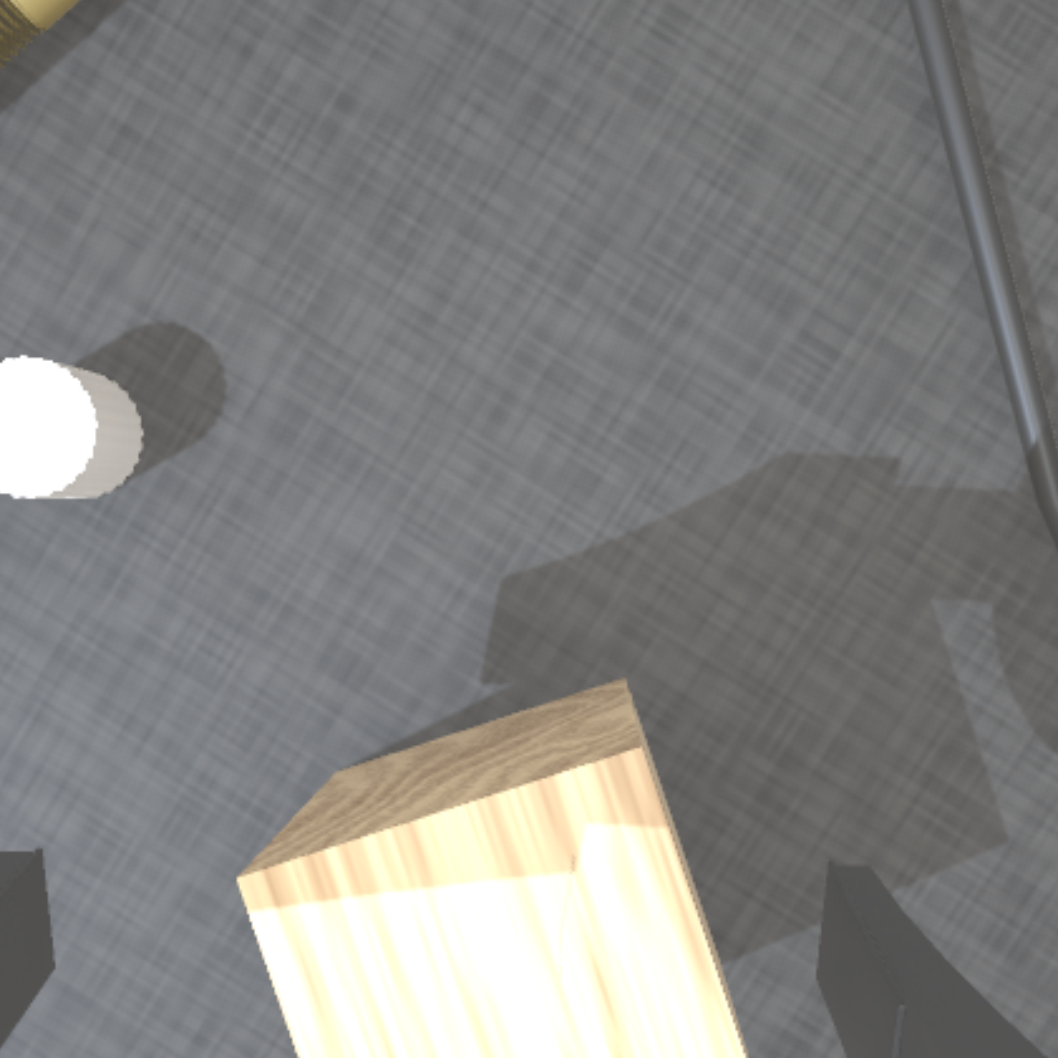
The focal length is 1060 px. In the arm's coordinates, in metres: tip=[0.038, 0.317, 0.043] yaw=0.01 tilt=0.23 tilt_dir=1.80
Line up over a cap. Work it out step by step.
Cap: pixel (49, 429)
Where the gripper would land: (443, 903)
Gap right in the image ≈ -0.068 m
Gap up in the image ≈ 0.060 m
Image right, in the arm's axes = (cos(yaw), sin(yaw)) = (cos(0.01), sin(0.01)) = (1.000, 0.010)
Image up, in the arm's axes = (-sin(yaw), cos(yaw)) = (-0.010, 1.000)
Move = gap right * image right + gap up * image up = -0.068 * (1.000, 0.010) + 0.060 * (-0.010, 1.000) = (-0.069, 0.059) m
Target = tip + move = (0.038, 0.317) + (-0.069, 0.059) = (-0.031, 0.376) m
Length of the move = sqrt((-0.069)^2 + 0.059^2) = 0.091 m
Lined up before the move (within 0.02 m)? 0.091 >= 0.02, so no
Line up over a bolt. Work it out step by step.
Bolt: pixel (26, 1)
Where the gripper would land: (443, 903)
Gap right in the image ≈ -0.075 m
Gap up in the image ≈ 0.129 m
Image right, in the arm's axes = (cos(yaw), sin(yaw)) = (cos(0.01), sin(0.01)) = (1.000, 0.010)
Image up, in the arm's axes = (-sin(yaw), cos(yaw)) = (-0.010, 1.000)
Move = gap right * image right + gap up * image up = -0.075 * (1.000, 0.010) + 0.129 * (-0.010, 1.000) = (-0.076, 0.128) m
Target = tip + move = (0.038, 0.317) + (-0.076, 0.128) = (-0.038, 0.445) m
Length of the move = sqrt((-0.076)^2 + 0.128^2) = 0.149 m
Lined up before the move (within 0.02 m)? 0.149 >= 0.02, so no
